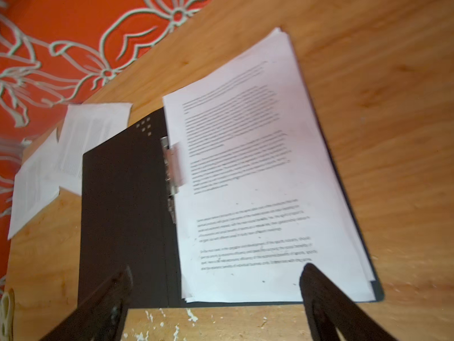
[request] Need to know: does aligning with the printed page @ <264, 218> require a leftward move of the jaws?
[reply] no
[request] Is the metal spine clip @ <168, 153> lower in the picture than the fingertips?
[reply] No.
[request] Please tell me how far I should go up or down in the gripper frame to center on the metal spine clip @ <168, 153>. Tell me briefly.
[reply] Move 3.9 cm down.
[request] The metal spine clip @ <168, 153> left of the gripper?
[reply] yes
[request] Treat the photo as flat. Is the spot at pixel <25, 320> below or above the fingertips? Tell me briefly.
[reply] The spot at pixel <25, 320> appears below the fingertips in the photo.
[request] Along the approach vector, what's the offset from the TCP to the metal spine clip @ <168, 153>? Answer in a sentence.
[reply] Only counting the approach direction, the metal spine clip @ <168, 153> is forward of the fingertip plane by 23.1 cm.
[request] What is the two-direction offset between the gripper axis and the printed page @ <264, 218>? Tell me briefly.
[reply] Shift 5.9 cm right and 7.1 cm down.
